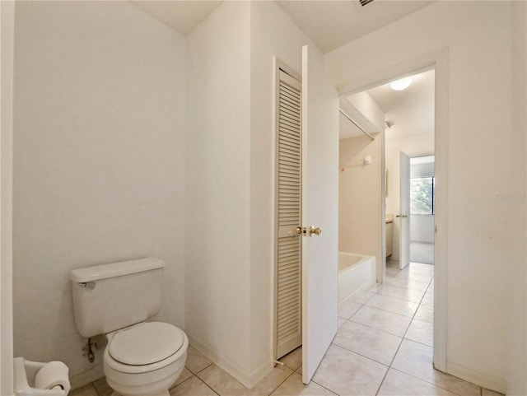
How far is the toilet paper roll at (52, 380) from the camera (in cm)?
75.1
